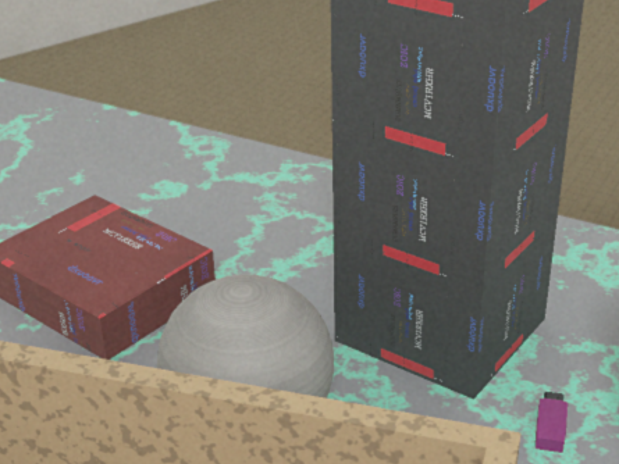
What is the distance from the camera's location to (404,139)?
41.1 centimetres

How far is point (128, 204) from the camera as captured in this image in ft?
1.97

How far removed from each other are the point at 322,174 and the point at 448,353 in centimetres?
20.3

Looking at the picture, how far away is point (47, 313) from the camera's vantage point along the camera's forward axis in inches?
19.55

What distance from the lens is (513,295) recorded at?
0.45m

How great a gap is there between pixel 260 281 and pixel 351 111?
76mm

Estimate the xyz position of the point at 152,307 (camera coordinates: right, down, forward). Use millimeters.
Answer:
(-73, 35, 491)

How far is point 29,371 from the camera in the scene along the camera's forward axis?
0.953ft

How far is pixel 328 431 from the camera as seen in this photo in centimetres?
27.0

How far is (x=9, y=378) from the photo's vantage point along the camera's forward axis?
294 millimetres

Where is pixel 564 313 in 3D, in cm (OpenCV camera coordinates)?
(12.1, 3.9, 50.3)

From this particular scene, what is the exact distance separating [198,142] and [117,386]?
393 millimetres

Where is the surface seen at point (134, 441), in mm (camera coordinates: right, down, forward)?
(-48, 58, 293)

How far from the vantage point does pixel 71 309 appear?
0.48 m

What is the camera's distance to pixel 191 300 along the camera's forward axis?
16.11 inches
